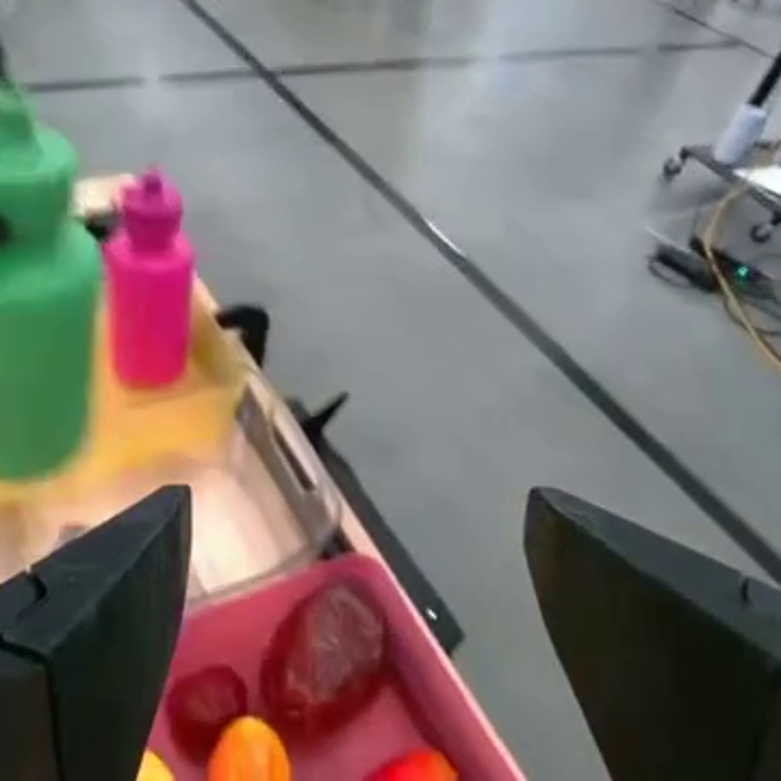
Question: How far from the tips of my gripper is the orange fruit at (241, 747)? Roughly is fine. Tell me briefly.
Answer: Approximately 14 inches.

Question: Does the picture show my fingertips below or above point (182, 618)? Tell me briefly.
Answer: In the picture, the fingertips are above point (182, 618).

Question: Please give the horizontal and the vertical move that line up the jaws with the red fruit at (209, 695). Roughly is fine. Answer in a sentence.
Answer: Slide 2 inches left and 11 inches down.

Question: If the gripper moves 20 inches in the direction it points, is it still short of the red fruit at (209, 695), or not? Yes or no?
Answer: no

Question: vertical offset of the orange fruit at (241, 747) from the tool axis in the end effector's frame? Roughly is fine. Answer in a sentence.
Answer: Move 11 inches down.

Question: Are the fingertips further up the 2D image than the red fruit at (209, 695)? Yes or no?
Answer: Yes.

